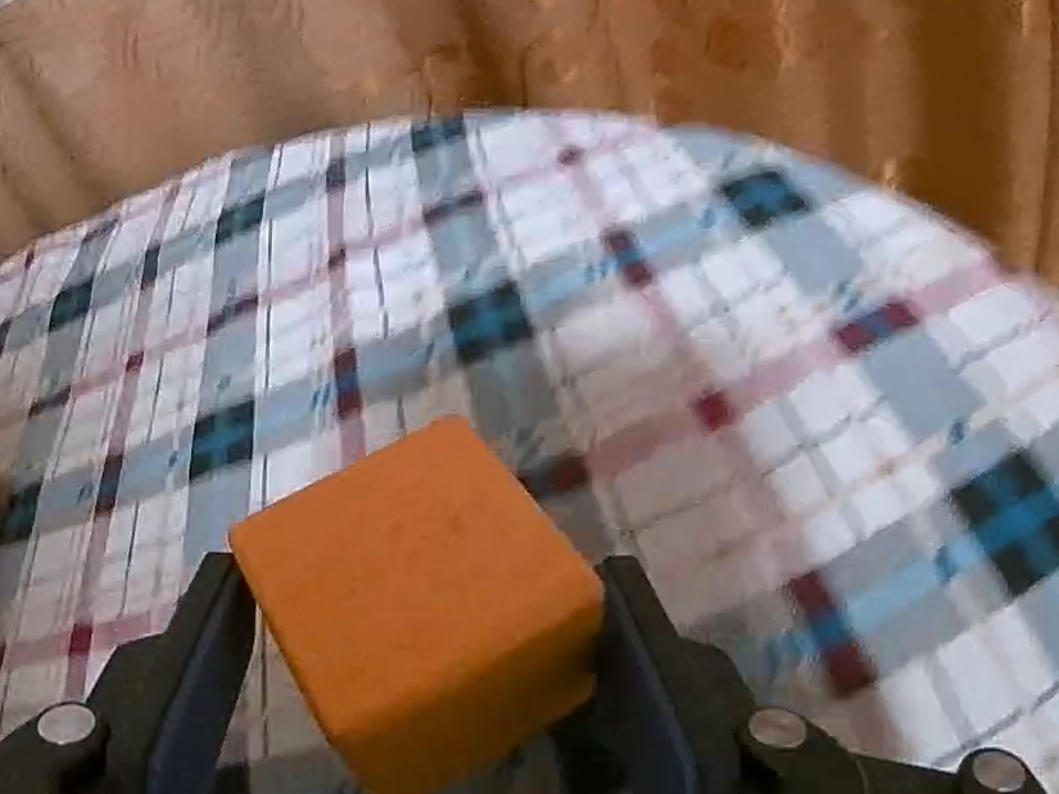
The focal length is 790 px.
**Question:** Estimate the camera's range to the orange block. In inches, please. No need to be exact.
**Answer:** 4 inches

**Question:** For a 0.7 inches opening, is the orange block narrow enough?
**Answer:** no

